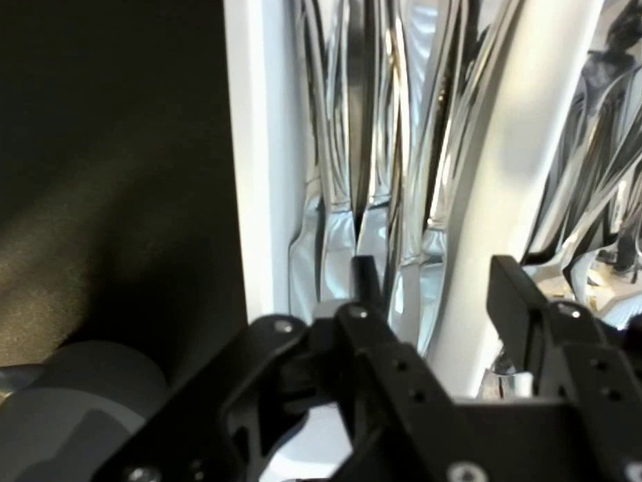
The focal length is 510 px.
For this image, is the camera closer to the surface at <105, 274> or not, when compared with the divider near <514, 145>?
no
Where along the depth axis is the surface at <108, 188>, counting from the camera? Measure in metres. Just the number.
0.213
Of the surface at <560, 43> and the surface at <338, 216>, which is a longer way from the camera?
surface at <338, 216>
